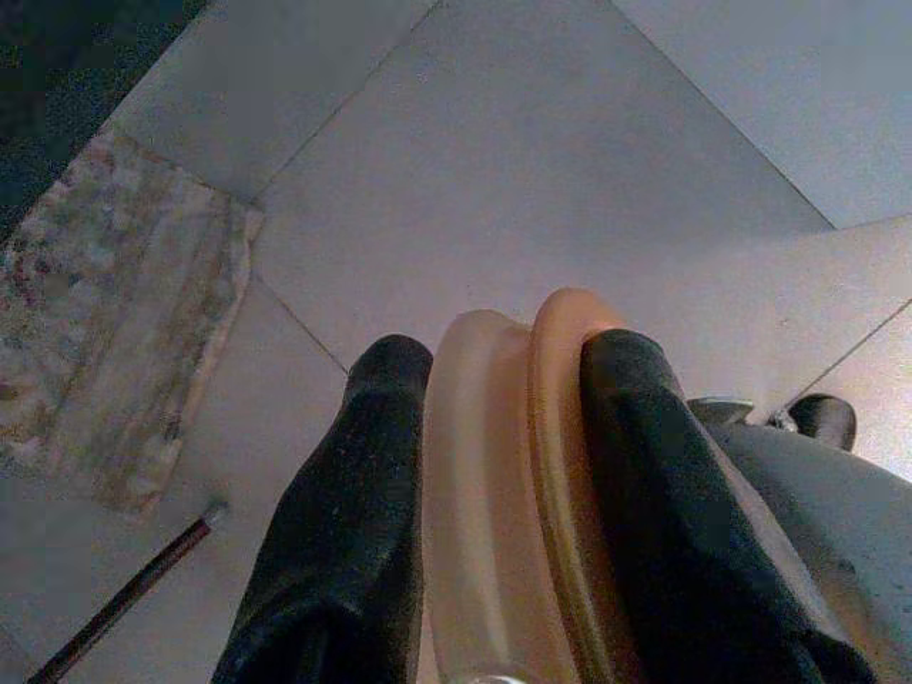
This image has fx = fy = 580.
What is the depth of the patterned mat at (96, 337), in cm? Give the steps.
Physical size ≈ 42.6 cm
Opposite edges: (41, 475), (167, 161)
Apparent size = √((167 - 41)² + (475 - 161)²) = 338 px
Distance from the camera = focal length · physical size / apparent size = 580 · 42.6 / 338 = 73.1 cm
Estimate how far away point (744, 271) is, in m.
0.625
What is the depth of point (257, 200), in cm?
67.7
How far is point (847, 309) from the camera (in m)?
0.609
